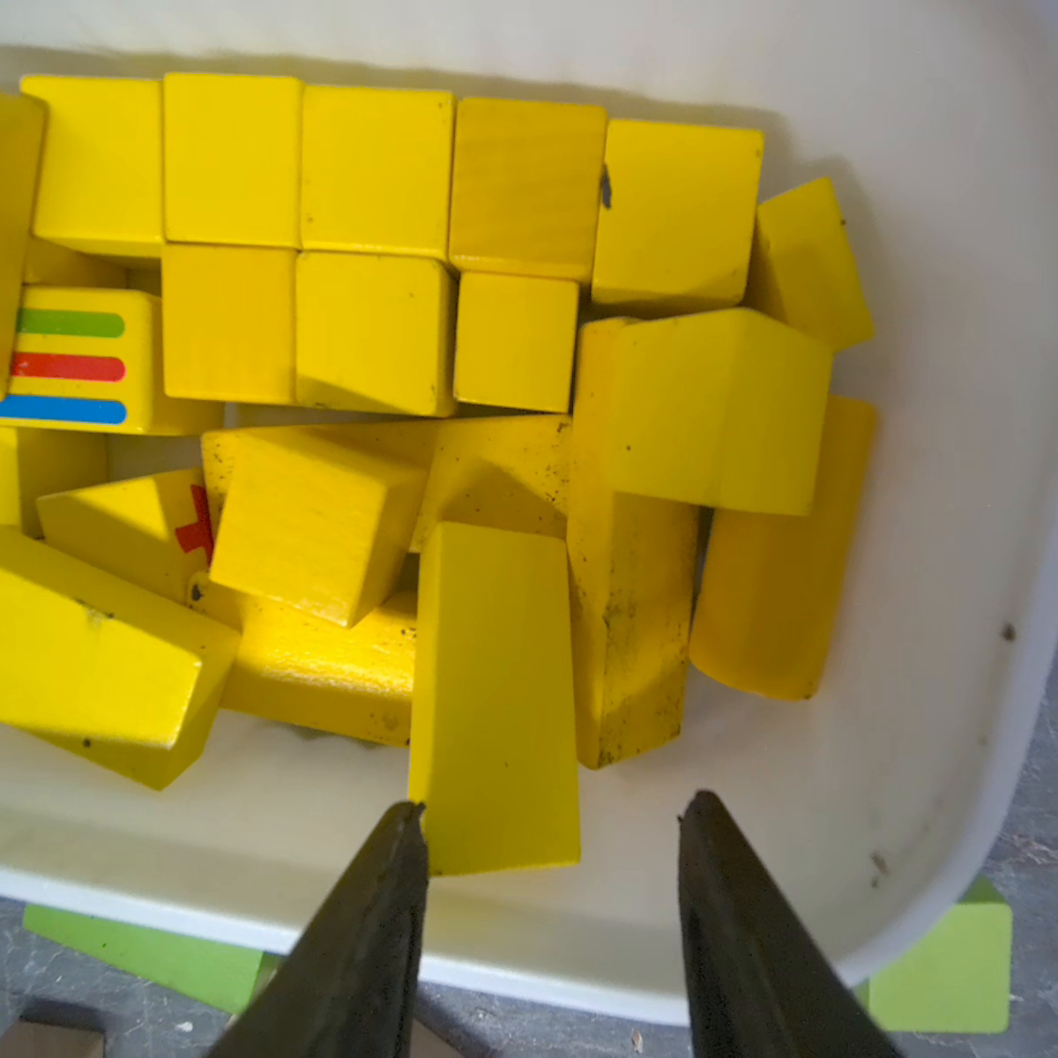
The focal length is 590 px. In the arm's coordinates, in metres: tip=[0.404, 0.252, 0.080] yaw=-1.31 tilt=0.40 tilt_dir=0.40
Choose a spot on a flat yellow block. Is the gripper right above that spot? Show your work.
Flat yellow block: pixel (491, 696)
Where the gripper would land: (551, 816)
Error right in the image ≈ -0.012 m
Error up in the image ≈ 0.019 m
Image right, in the arm's axes = (cos(yaw), sin(yaw)) = (cos(-1.31), sin(-1.31)) = (0.258, -0.966)
Image up, in the arm's axes = (-sin(yaw), cos(yaw)) = (0.966, 0.258)
Move = error right · image right + error up · image up = -0.012 · (0.258, -0.966) + 0.019 · (0.966, 0.258) = (0.015, 0.016) m
Target = tip + move = (0.404, 0.252) + (0.015, 0.016) = (0.419, 0.268) m
Length of the move = √(0.015² + 0.016²) = 0.022 m
Lined up (within 0.02 m)? 0.022 ≥ 0.02, so no
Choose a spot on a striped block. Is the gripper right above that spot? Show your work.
Striped block: pixel (70, 367)
Where the gripper would land: (551, 816)
Error right in the image ≈ -0.106 m
Error up in the image ≈ 0.076 m
Image right, in the arm's axes = (cos(yaw), sin(yaw)) = (cos(-1.31), sin(-1.31)) = (0.258, -0.966)
Image up, in the arm's axes = (-sin(yaw), cos(yaw)) = (0.966, 0.258)
Move = error right · image right + error up · image up = -0.106 · (0.258, -0.966) + 0.076 · (0.966, 0.258) = (0.046, 0.122) m
Target = tip + move = (0.404, 0.252) + (0.046, 0.122) = (0.450, 0.374) m
Length of the move = √(0.046² + 0.122²) = 0.130 m
Lined up (within 0.02 m)? 0.130 ≥ 0.02, so no
